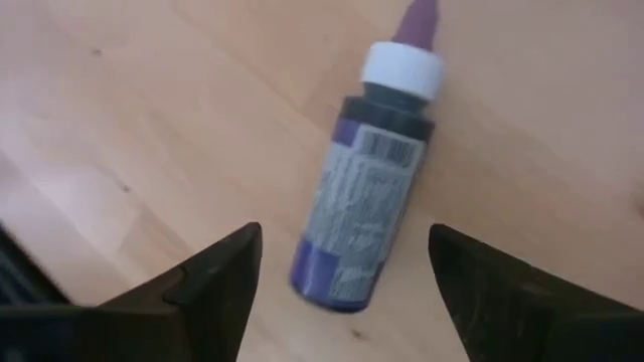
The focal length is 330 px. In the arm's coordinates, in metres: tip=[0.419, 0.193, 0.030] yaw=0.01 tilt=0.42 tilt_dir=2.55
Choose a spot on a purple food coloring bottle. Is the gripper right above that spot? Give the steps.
Purple food coloring bottle: pixel (364, 210)
Where the gripper would land: (352, 235)
Offset right in the picture ≈ 0.004 m
Offset up in the picture ≈ 0.009 m
Picture right, in the arm's axes = (cos(yaw), sin(yaw)) = (cos(0.01), sin(0.01)) = (1.000, 0.010)
Picture up, in the arm's axes = (-sin(yaw), cos(yaw)) = (-0.010, 1.000)
Move = offset right × picture right + offset up × picture up = 0.004 × (1.000, 0.010) + 0.009 × (-0.010, 1.000) = (0.004, 0.009) m
Target = tip + move = (0.419, 0.193) + (0.004, 0.009) = (0.423, 0.202) m
Distance to move = √(0.004² + 0.009²) = 0.010 m
Lined up (within 0.02 m)? 0.010 < 0.02, so yes
